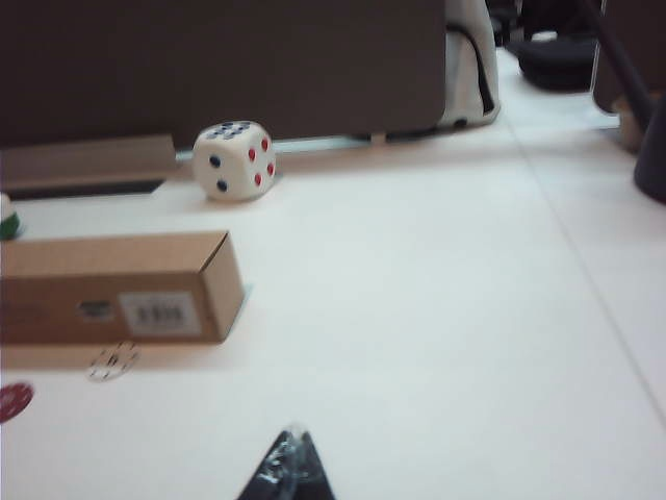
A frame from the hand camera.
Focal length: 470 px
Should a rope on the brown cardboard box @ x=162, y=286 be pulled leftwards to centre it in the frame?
no

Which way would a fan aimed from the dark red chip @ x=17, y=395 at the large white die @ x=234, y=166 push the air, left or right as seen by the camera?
right

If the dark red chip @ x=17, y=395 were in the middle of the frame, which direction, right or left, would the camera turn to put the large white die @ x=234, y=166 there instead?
right

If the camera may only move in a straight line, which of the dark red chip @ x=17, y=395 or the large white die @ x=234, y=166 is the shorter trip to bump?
the dark red chip

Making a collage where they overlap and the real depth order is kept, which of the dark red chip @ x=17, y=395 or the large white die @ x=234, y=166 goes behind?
the large white die

